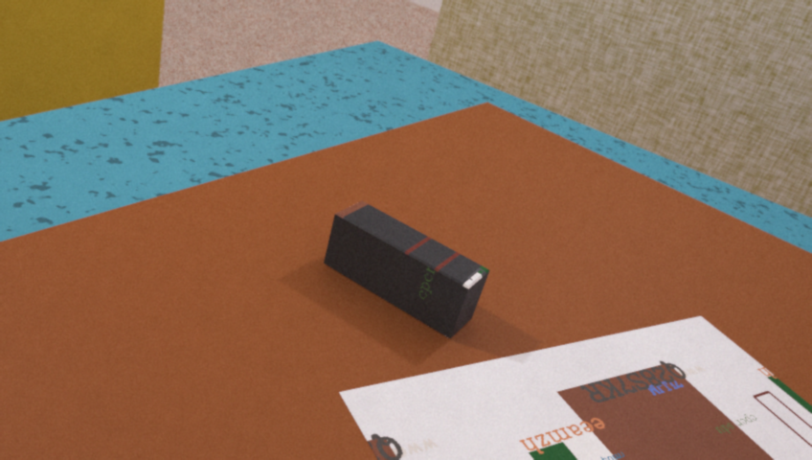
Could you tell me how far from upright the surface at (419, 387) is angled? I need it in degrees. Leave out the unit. 90
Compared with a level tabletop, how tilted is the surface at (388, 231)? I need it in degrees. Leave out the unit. 0
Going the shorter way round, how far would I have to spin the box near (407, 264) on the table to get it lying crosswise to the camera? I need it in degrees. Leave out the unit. 32
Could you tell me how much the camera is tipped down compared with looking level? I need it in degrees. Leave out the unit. 29
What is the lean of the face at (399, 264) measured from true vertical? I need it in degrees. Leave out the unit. 0
